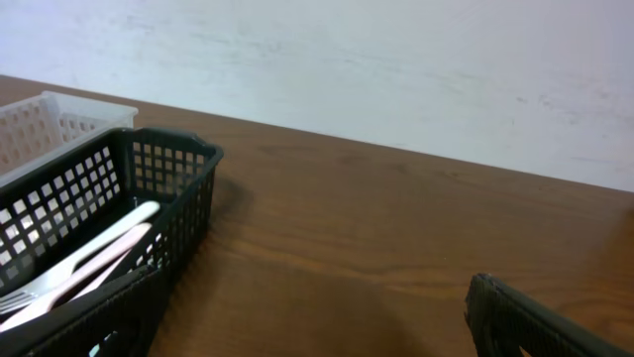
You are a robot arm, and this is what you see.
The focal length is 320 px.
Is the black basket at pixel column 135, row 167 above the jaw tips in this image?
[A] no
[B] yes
B
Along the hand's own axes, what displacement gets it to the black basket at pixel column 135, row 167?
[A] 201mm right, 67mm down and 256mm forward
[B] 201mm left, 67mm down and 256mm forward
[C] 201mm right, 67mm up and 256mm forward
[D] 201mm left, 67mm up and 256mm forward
B
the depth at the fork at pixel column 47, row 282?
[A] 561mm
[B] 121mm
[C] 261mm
C
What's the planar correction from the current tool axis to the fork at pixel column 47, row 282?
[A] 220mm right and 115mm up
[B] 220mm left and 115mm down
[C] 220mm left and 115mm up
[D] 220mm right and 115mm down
B
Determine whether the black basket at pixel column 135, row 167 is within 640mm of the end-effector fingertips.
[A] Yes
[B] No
A
